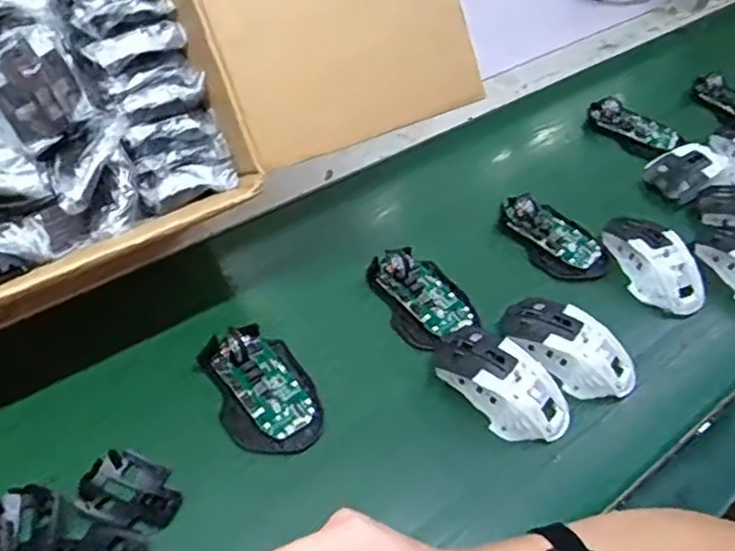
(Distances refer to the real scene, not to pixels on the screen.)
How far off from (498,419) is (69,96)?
388 mm

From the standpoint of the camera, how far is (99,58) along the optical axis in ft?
1.592

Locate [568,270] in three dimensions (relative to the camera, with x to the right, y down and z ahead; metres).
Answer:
(0.189, -0.005, 0.653)

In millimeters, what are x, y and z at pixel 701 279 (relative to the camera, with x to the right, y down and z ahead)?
(308, 4, 638)

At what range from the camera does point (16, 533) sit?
0.456 meters

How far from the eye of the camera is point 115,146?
488mm

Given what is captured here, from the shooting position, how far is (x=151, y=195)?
510 millimetres

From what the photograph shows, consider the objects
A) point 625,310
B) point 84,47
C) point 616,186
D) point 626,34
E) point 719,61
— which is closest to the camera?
point 84,47

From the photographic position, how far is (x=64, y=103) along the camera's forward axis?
467 mm

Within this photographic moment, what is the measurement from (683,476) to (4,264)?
513mm

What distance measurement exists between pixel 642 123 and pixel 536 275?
0.273 meters

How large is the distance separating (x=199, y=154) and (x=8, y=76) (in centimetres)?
13.3

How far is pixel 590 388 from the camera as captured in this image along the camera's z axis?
0.562 metres

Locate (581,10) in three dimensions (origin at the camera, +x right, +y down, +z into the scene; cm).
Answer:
(32.8, -40.6, 106.3)

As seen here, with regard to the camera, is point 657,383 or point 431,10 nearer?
point 431,10

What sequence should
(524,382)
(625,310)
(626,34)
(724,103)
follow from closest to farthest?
(524,382), (625,310), (724,103), (626,34)

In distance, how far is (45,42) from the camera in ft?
1.470

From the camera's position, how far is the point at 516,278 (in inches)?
26.06

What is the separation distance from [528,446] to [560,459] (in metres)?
0.026

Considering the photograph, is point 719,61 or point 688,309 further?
point 719,61

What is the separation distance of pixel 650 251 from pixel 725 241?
0.290 feet

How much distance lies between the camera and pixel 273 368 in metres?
0.550

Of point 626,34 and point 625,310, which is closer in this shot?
point 625,310
